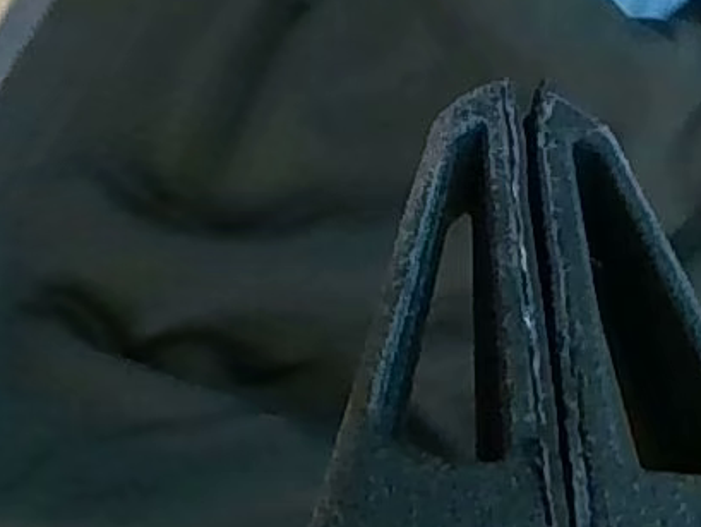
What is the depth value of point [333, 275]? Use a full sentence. The photo places point [333, 275] at a depth of 227 mm.
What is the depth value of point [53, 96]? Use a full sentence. The photo places point [53, 96] at a depth of 239 mm.
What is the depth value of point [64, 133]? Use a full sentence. The photo places point [64, 133] at a depth of 238 mm.
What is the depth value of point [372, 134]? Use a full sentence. The photo places point [372, 134] at a depth of 223 mm.
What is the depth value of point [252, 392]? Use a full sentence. The photo places point [252, 392] at a depth of 232 mm.
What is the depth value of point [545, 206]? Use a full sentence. The photo places point [545, 206] at a depth of 99 mm.
